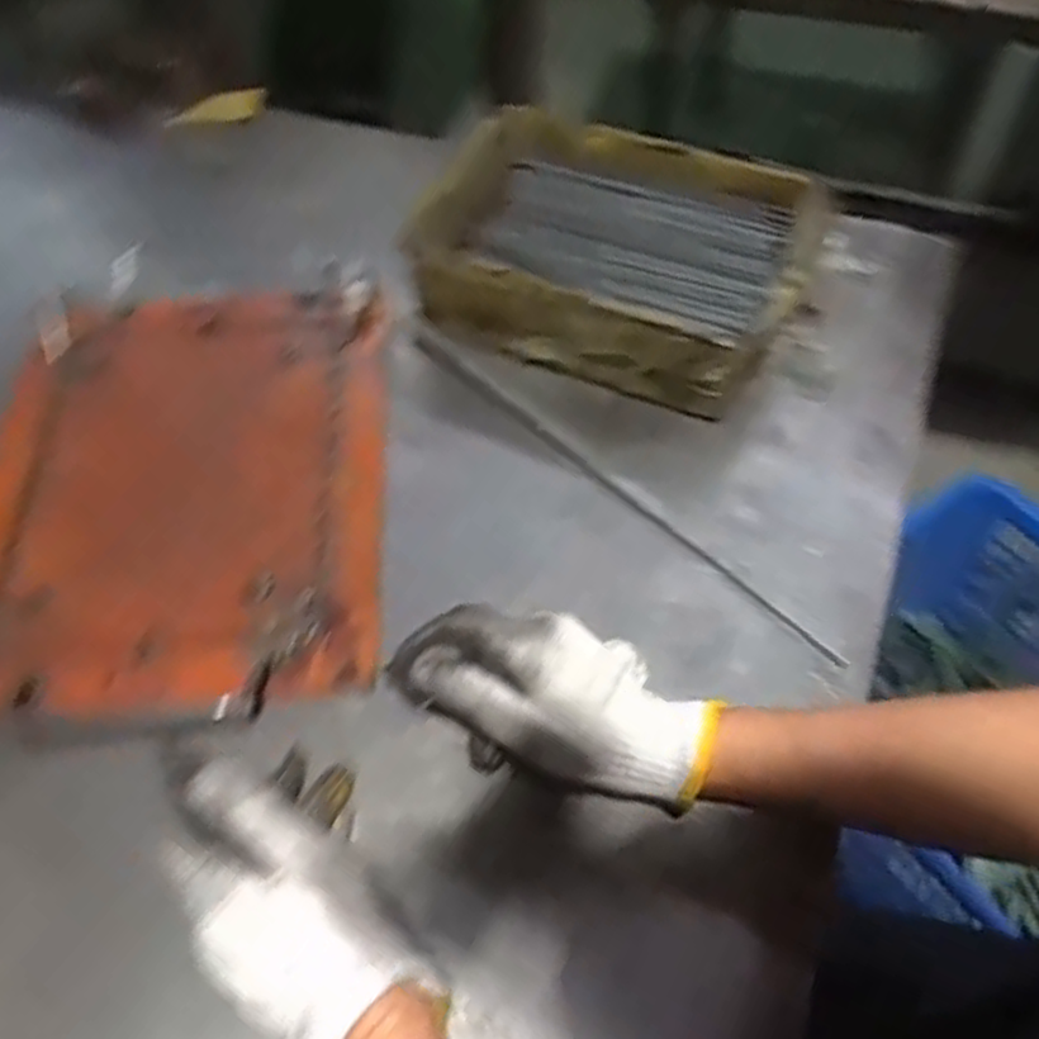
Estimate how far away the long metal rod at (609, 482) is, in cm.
55.4
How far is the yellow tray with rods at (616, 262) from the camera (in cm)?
61.6
